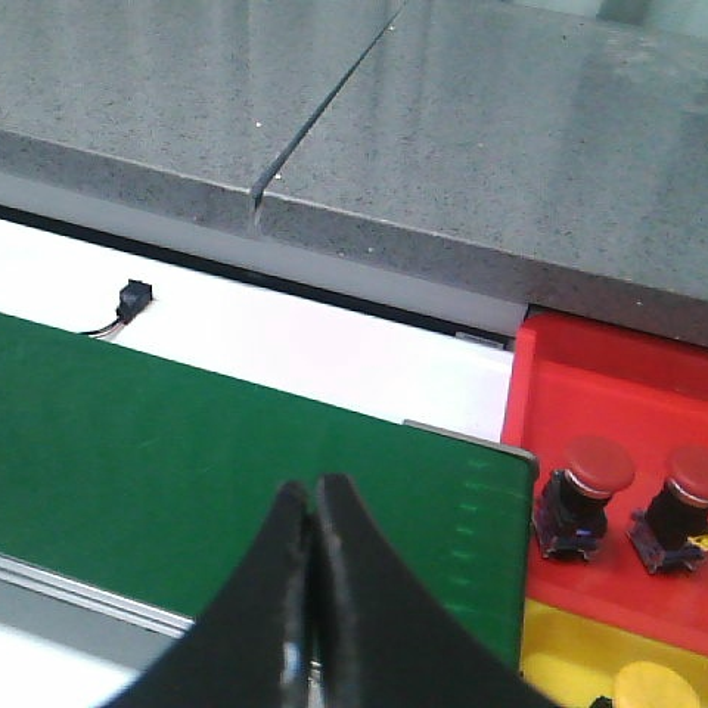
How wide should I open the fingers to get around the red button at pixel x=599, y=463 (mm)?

35 mm

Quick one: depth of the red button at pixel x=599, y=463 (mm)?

400 mm

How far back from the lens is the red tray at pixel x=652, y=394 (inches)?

22.0 in

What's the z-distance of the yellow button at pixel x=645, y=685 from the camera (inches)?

12.2 in

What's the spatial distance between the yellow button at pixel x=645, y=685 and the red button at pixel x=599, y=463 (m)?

0.120 m

